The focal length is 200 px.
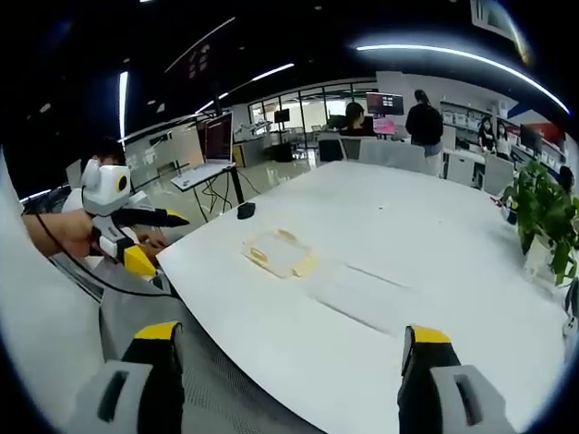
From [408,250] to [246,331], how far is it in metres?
0.393

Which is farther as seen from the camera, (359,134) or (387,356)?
(359,134)

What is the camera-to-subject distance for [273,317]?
0.990 ft

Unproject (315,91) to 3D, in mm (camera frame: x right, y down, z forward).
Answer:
(699, -3466, 4535)

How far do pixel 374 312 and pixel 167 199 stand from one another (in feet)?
14.588

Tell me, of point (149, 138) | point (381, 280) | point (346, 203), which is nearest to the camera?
point (381, 280)

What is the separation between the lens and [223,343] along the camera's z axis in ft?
0.850

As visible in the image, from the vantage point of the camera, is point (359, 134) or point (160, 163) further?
point (160, 163)

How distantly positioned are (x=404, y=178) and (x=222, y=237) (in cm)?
88.0

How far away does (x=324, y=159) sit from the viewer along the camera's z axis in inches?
164.14

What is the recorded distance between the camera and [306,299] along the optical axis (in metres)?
0.329

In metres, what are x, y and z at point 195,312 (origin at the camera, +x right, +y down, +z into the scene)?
(-0.188, 0.186, 0.320)

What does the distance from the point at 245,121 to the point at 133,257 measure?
6319 mm

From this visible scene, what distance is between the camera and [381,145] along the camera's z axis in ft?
3.522

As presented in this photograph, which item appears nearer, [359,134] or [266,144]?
[359,134]

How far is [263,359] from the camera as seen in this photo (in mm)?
231

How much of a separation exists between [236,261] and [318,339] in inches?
10.85

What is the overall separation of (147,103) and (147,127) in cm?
96.7

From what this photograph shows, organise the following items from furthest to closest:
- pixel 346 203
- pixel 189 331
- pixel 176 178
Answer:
pixel 176 178 > pixel 346 203 > pixel 189 331

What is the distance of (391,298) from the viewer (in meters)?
0.294

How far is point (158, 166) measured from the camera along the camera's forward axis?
4559 millimetres

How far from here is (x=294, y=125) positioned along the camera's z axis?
5251 mm

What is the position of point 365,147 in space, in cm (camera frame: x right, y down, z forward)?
(49.5, -46.6, 116.0)
